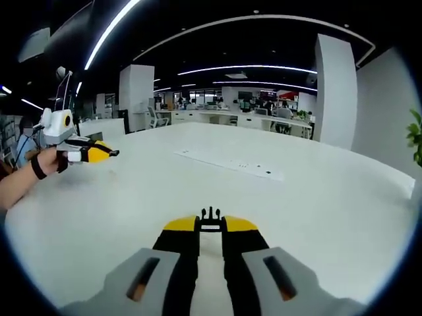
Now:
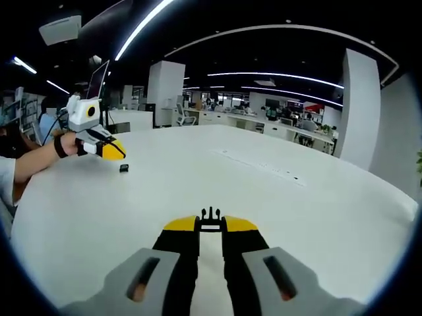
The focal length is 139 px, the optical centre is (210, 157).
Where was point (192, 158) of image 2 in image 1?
[150, 165]
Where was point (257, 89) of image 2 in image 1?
[229, 83]
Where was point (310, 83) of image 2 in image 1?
[282, 72]
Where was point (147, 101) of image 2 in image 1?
[119, 107]
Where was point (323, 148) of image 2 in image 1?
[301, 133]
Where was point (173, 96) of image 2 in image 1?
[145, 99]
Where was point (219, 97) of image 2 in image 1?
[192, 95]
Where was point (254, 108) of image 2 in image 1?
[227, 102]
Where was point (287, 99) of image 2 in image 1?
[260, 90]
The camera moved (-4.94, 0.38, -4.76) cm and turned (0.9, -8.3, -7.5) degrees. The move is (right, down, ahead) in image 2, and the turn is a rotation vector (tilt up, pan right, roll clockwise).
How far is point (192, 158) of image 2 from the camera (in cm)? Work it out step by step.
Match in image 1: (150, 165)
Lens distortion: too large to triangulate
Depth by eye ~ 37.6 cm
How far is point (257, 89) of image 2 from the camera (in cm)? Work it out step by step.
Match in image 1: (229, 83)
Lens distortion: too large to triangulate
Depth by eye ~ 459.7 cm
